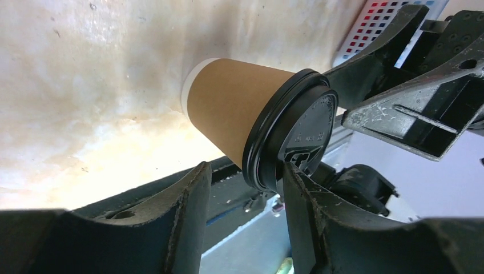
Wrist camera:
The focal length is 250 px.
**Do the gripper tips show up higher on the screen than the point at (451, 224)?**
yes

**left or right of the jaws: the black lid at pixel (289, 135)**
right

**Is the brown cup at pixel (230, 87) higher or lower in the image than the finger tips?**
higher

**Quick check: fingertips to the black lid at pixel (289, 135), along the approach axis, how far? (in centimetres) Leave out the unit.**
0.6

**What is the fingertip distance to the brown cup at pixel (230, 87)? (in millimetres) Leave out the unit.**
54

